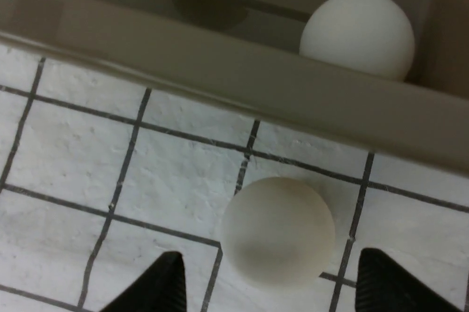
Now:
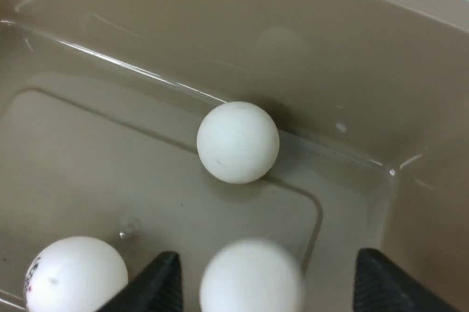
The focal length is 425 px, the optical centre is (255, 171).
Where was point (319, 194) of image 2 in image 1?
out of view
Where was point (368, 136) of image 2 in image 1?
out of view
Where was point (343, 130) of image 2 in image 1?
out of view
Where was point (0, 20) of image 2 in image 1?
out of view
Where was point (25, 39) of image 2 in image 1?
out of view
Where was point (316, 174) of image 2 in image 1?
out of view
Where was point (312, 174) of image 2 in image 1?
out of view
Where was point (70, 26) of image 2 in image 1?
out of view
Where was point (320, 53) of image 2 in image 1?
out of view
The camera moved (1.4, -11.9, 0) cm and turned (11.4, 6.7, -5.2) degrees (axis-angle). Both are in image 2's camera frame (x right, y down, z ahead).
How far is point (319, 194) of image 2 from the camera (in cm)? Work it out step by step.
In image 1: out of view, so can't triangulate
Depth by eye ≈ 23.1 cm
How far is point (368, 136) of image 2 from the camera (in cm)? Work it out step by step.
In image 1: out of view, so can't triangulate
Depth by eye ≈ 23.2 cm
